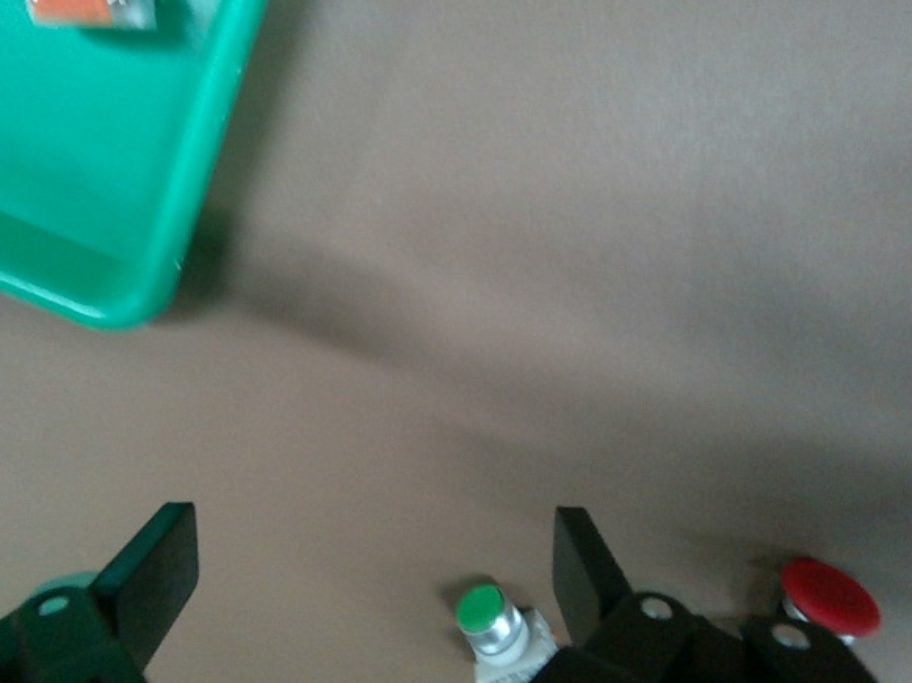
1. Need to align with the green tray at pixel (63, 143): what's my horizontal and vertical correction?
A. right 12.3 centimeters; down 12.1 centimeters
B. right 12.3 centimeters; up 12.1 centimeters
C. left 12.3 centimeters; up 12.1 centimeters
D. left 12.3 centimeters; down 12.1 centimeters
C
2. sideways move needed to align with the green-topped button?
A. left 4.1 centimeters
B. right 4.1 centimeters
B
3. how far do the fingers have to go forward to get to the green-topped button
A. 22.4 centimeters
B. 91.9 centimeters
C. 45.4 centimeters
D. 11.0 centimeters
D
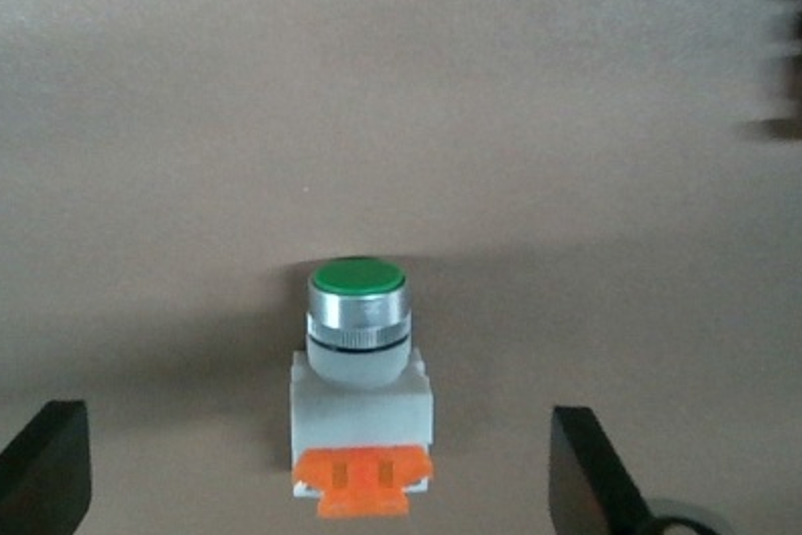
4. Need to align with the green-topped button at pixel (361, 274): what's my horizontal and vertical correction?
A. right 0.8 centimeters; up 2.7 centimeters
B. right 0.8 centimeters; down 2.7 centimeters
A
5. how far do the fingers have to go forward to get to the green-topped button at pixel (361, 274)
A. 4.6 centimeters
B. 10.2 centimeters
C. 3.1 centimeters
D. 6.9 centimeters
A
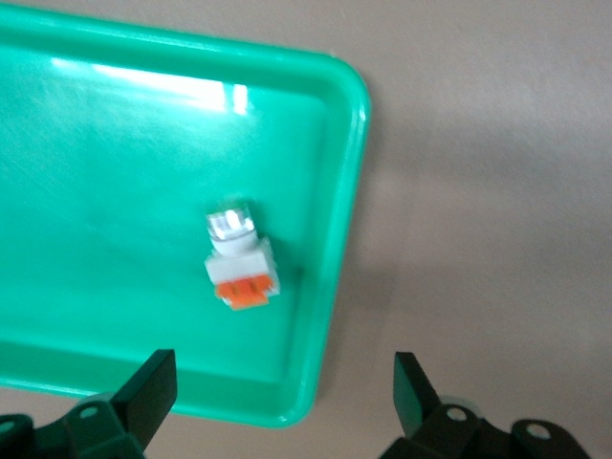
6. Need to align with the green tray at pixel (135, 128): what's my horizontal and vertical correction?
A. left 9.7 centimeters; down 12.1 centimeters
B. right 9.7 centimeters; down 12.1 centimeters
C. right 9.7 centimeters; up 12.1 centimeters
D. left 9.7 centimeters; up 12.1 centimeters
D
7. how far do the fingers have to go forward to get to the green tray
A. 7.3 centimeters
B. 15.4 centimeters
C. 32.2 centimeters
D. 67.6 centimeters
A
